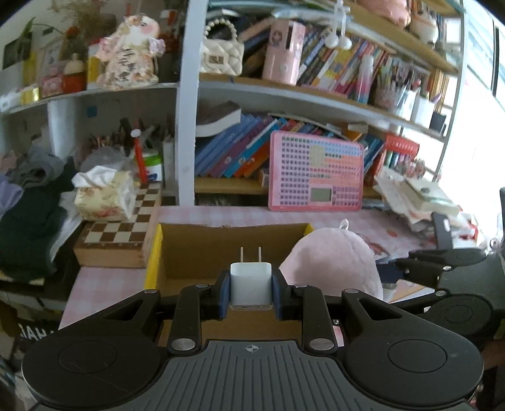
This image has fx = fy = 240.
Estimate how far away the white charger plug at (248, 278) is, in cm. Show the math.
Actual span ≈ 2.2 cm
Edge pixels: (230, 278), (271, 278)
Apparent span = 271 - 230 = 41 px
Depth = focal length * actual span / apparent span = 240 * 2.2 / 41 = 12.9 cm
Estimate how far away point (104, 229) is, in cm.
39.5
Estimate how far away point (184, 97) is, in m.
0.454
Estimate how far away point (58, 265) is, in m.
0.322
